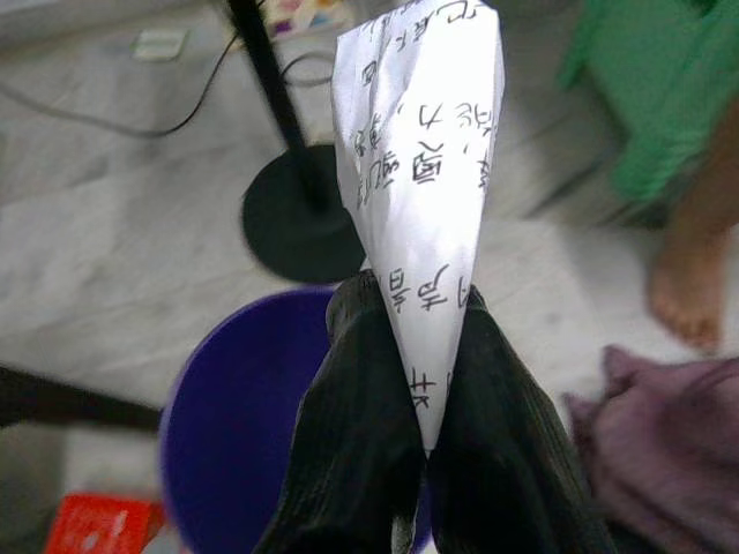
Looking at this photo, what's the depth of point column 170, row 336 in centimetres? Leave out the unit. 80.0
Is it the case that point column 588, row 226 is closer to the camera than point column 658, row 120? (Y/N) N
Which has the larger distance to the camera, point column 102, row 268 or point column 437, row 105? point column 102, row 268
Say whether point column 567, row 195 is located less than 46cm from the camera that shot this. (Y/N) N
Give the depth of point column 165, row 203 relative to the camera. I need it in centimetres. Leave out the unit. 88.3
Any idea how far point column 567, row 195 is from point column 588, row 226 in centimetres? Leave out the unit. 6.8
